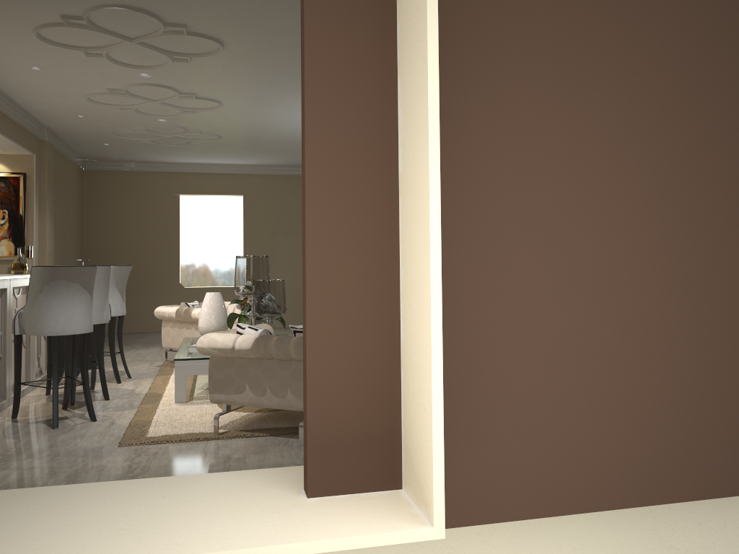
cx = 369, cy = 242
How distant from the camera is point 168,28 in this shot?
153 inches

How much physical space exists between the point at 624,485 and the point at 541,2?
0.77 metres

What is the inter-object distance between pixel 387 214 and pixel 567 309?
1.06 feet

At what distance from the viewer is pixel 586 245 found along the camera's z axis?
3.29 feet

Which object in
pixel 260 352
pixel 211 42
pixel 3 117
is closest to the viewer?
pixel 260 352

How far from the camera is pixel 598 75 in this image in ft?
3.34

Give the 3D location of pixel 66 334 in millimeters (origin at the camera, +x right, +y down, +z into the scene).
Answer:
(-1775, 536, 3737)

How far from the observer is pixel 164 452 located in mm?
3184

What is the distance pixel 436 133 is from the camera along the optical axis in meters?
0.80

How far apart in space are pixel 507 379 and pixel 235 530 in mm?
440

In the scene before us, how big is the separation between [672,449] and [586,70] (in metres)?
0.62

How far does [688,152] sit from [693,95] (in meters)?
0.10

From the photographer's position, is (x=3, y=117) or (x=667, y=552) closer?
(x=667, y=552)

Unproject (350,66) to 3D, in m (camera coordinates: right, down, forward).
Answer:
(-0.03, -0.26, 0.92)

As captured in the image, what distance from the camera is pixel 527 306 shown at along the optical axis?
976 mm

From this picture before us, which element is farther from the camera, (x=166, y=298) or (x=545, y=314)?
(x=166, y=298)

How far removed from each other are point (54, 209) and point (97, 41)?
12.3ft

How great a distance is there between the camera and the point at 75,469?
9.61 ft

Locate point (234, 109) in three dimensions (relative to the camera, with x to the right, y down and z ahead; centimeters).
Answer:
(-126, -124, 593)

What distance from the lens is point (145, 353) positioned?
6733mm

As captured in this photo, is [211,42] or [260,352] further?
[211,42]

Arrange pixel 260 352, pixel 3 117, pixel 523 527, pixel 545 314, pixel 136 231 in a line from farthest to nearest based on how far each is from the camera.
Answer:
1. pixel 136 231
2. pixel 3 117
3. pixel 260 352
4. pixel 523 527
5. pixel 545 314

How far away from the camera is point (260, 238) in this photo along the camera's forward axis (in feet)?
30.7
